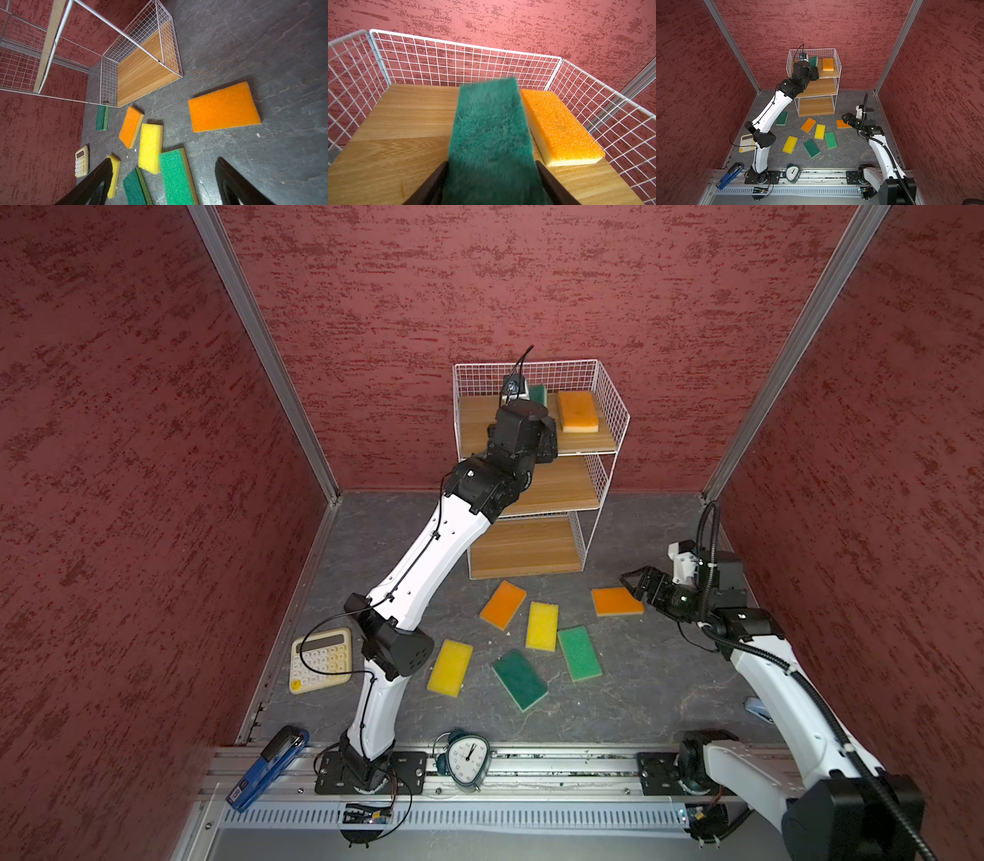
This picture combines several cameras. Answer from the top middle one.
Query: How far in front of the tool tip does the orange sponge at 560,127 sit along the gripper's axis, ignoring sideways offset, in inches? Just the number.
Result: 2.2
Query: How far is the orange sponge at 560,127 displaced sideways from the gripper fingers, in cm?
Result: right 9.2
